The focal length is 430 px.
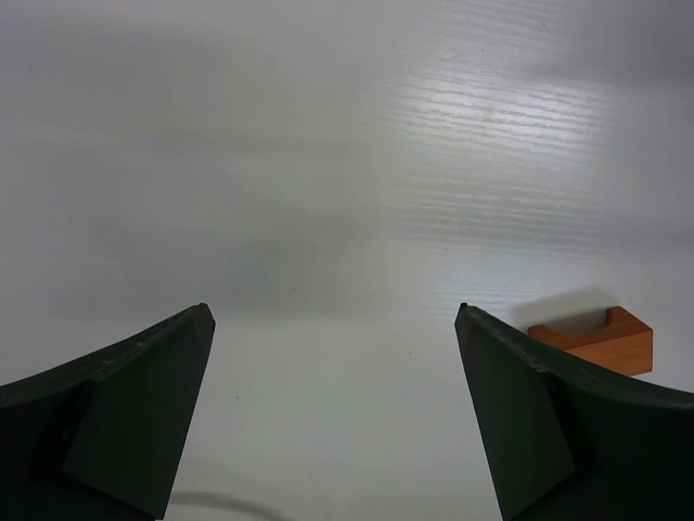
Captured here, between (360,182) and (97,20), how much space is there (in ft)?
0.475

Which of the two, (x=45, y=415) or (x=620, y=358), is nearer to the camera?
(x=45, y=415)

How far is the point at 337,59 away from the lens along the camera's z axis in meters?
0.204

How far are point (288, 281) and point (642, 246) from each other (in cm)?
20.7

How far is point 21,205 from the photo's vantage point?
22.5 centimetres

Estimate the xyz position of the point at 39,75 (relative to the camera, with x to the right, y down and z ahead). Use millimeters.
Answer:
(-150, -89, 203)

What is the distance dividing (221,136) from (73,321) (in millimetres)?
145

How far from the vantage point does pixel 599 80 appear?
0.695 ft

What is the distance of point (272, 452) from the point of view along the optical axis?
0.291 metres

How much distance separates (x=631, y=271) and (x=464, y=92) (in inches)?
5.83

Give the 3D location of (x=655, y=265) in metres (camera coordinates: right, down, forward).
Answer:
(0.181, 0.003, 0.250)

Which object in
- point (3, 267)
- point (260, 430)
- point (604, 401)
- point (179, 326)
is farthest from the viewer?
point (260, 430)

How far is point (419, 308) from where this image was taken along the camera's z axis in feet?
0.836

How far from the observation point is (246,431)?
28.4cm

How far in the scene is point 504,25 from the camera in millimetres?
201

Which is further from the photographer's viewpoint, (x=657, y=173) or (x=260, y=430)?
(x=260, y=430)

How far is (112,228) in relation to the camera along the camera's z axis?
0.231 m
